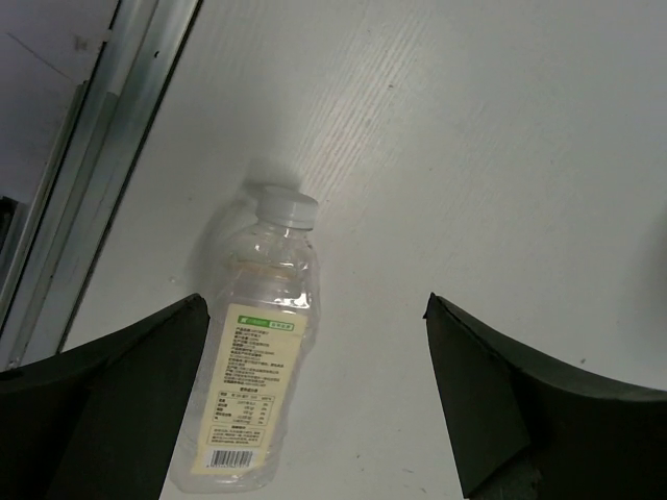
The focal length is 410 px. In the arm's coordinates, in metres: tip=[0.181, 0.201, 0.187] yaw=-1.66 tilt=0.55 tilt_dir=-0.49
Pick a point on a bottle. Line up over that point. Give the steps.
Bottle: at (250, 385)
Going straight down, the gripper lands at: (279, 211)
Offset right in the image ≈ -0.027 m
Offset up in the image ≈ -0.108 m
Image right, in the arm's axes = (cos(yaw), sin(yaw)) = (cos(-1.66), sin(-1.66)) = (-0.089, -0.996)
Image up, in the arm's axes = (-sin(yaw), cos(yaw)) = (0.996, -0.089)
Move = offset right · image right + offset up · image up = -0.027 · (-0.089, -0.996) + (-0.108) · (0.996, -0.089) = (-0.105, 0.037) m
New position = tip + move = (0.181, 0.201) + (-0.105, 0.037) = (0.076, 0.238) m
Distance to move = √((-0.105)² + 0.037²) = 0.111 m
Lined up before moving (within 0.02 m)? 0.111 ≥ 0.02, so no
